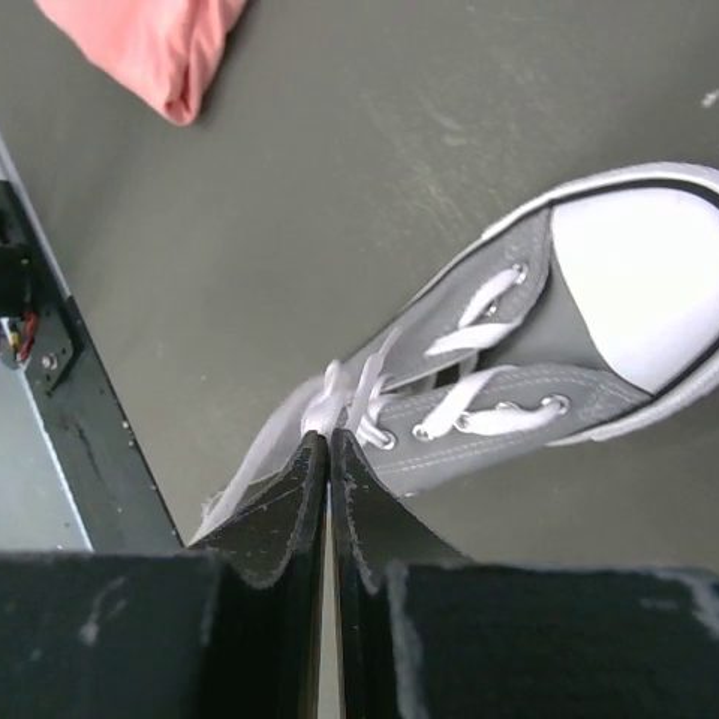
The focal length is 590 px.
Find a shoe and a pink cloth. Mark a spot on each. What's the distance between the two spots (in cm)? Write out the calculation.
Shoe: at (625, 291), depth: about 18.3 cm
Pink cloth: at (159, 45), depth: about 33.9 cm
Gap in the image plane: about 25.4 cm
Depth gap = 33.9 - 18.3 = 15.6 cm
Total distance = sqrt(gap in the image plane^2 + depth gap^2) = sqrt(25.4^2 + 15.6^2) = 29.8 cm
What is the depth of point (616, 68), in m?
0.218
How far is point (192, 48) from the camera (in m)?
0.334
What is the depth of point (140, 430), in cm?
44.9
